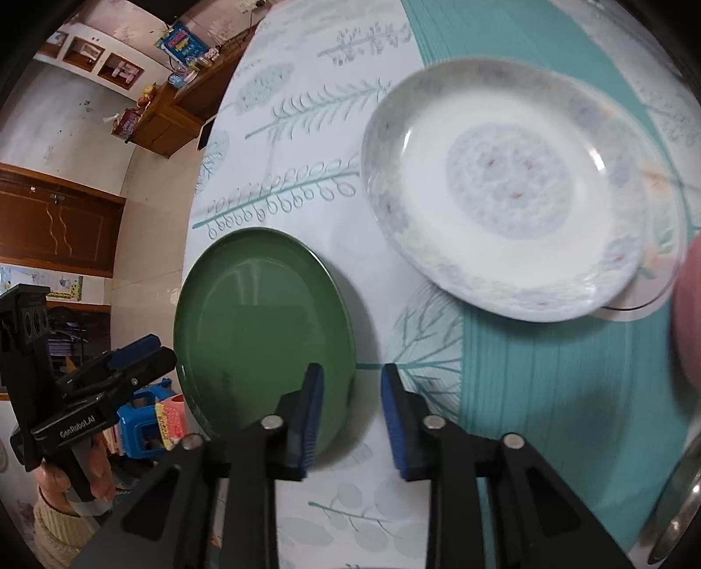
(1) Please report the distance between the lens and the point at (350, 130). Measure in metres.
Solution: 0.174 metres
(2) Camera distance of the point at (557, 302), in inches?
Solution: 4.0 inches
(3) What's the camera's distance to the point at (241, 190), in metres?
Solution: 0.210 metres
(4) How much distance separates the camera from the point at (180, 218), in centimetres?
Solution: 146.5 centimetres
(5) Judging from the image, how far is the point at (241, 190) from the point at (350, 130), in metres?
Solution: 0.108 metres
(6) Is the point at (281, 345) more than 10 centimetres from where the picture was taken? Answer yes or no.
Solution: yes
